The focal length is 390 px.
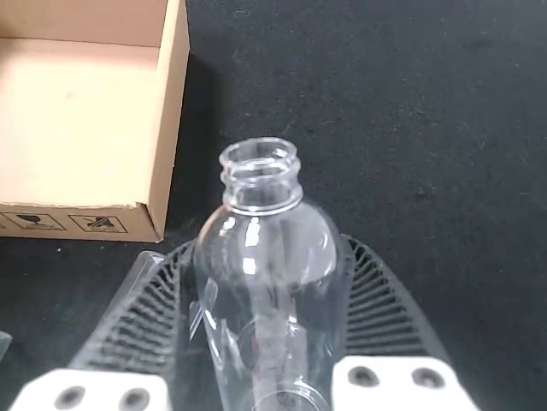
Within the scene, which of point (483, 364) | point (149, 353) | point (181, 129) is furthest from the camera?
point (181, 129)

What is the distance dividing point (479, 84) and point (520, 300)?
6.57 inches

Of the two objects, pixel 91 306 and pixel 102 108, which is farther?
pixel 102 108

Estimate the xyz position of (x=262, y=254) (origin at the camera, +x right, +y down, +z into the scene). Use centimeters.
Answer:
(-0.2, 1.5, 10.6)

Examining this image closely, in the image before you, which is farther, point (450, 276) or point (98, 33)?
point (98, 33)

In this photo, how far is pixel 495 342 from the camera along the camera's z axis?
0.711 feet

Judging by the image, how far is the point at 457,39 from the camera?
323 mm

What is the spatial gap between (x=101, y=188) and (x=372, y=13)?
0.261 meters

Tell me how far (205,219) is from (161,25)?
0.154 meters

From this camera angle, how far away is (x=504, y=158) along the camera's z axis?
272 mm

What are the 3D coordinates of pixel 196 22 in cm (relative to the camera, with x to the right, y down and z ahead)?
(-5.9, -14.4, 31.6)

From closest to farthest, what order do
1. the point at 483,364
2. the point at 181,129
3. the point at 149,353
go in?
the point at 149,353
the point at 483,364
the point at 181,129

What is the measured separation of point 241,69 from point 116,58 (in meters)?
0.096

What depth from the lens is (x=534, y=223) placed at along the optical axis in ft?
0.822

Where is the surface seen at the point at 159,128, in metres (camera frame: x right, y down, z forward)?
(-0.058, -0.039, 0.206)

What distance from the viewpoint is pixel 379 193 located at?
0.835 feet

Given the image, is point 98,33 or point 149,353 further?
point 98,33

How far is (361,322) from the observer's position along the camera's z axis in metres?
0.095

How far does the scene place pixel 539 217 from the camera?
253 mm

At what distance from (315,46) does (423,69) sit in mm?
86

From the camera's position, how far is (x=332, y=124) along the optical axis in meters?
0.277

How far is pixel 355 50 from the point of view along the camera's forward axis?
12.25 inches

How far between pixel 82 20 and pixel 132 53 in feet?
0.132
